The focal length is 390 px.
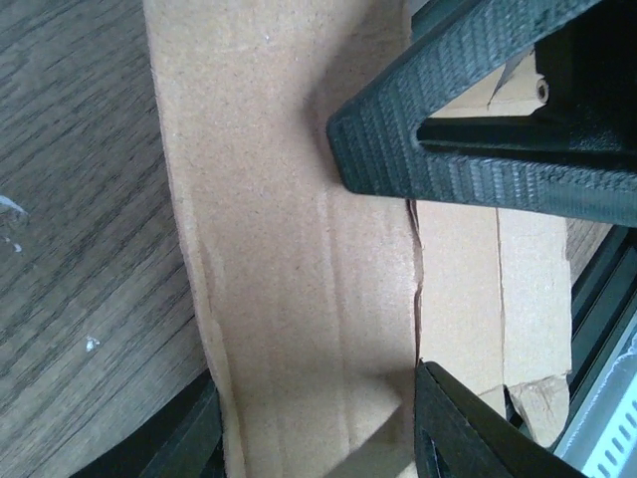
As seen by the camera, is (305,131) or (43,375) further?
(43,375)

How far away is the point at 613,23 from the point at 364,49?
43 millimetres

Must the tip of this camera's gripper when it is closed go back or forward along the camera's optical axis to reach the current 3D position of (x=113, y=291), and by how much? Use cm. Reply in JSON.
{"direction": "forward", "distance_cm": 6.8}

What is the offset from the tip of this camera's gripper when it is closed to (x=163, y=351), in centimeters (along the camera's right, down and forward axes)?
(-7.1, 1.3, 7.6)

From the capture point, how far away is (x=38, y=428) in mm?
154

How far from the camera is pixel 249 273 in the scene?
75mm

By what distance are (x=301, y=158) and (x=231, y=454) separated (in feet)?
0.206

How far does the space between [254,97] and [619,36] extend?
0.212 feet

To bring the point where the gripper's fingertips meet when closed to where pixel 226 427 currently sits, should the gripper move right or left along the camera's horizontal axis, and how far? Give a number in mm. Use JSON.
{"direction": "left", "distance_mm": 20}

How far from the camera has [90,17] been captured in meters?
0.159

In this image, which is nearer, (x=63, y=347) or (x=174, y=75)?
(x=174, y=75)

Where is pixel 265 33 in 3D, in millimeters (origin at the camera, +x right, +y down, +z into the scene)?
(-11, -39, 72)

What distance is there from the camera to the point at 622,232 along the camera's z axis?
29.0 centimetres

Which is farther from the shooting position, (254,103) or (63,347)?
(63,347)

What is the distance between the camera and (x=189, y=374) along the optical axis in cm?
17.5

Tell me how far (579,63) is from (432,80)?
0.095ft

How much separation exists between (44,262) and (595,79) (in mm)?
185

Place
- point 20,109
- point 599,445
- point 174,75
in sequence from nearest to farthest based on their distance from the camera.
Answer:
1. point 174,75
2. point 20,109
3. point 599,445

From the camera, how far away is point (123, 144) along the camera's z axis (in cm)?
16.4

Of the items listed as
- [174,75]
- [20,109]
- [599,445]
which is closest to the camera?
[174,75]

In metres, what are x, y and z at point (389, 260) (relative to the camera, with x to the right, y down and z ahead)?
(0.014, 0.004, 0.081)

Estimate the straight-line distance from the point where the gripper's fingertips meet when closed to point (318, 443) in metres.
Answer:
0.014

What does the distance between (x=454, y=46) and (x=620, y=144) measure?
0.117 feet

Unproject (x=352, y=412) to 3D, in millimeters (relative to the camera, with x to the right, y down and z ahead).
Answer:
(7, 37, 85)

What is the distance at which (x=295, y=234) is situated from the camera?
76 mm

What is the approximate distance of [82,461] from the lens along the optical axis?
16.0 centimetres

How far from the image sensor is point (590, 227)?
0.277m
